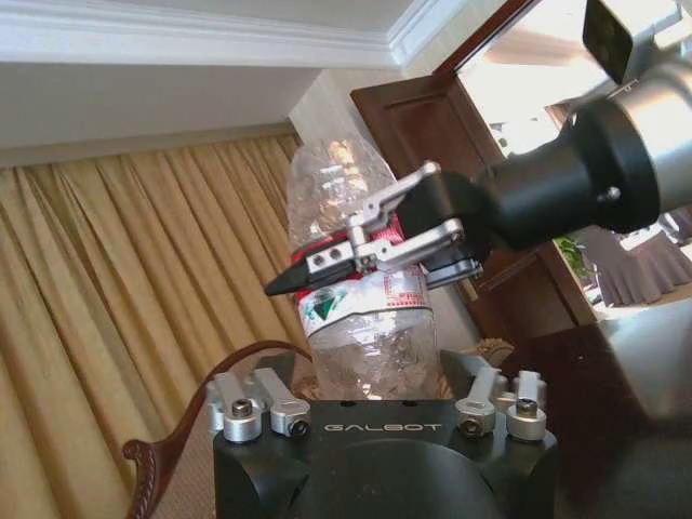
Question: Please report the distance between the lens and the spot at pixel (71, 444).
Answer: 1.77 m

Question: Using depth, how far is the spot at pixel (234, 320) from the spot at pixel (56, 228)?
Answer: 0.98 m

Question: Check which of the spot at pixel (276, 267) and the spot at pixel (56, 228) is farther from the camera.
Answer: the spot at pixel (276, 267)

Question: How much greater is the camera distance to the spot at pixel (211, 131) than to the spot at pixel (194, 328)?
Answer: 0.38 m

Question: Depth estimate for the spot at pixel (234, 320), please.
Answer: 2.42 m

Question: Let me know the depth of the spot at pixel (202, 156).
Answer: 2.71 m

